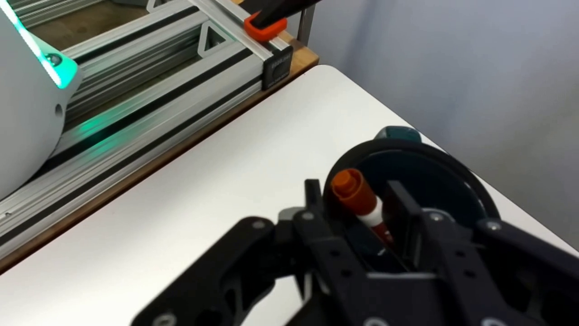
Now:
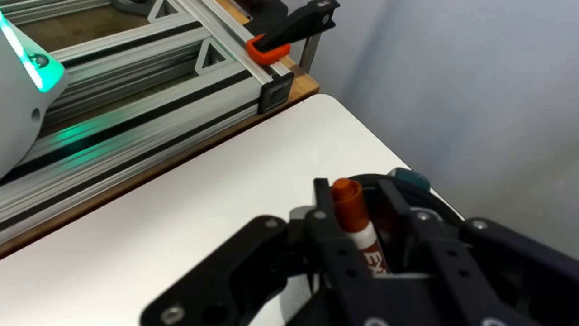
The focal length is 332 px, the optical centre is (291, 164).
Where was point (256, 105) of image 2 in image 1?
[259, 81]
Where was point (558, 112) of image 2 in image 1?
[565, 61]
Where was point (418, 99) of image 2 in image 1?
[421, 62]
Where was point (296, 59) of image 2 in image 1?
[293, 33]
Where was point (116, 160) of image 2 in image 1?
[136, 145]
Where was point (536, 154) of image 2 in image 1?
[545, 106]
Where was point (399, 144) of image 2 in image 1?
[405, 110]
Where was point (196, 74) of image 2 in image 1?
[199, 57]
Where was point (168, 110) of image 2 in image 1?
[177, 94]
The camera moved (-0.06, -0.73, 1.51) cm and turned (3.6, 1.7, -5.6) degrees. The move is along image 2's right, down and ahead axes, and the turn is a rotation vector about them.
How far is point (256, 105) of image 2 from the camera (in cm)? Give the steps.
Match in image 1: (259, 81)
Lens distortion: small
Without the rotation = (259, 81) rotated by (-3.6, -1.7, 5.6) degrees = (257, 99)
Disparity in y = 99 - 105 = -6 px, too small to triangulate
Depth: about 30.6 cm
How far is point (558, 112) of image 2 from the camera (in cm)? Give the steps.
Match in image 1: (565, 61)
Lens distortion: small
Without the rotation = (565, 61) rotated by (-3.6, -1.7, 5.6) degrees = (552, 111)
Disparity in x = 552 - 558 = -6 px, too small to triangulate
Depth: about 72.5 cm
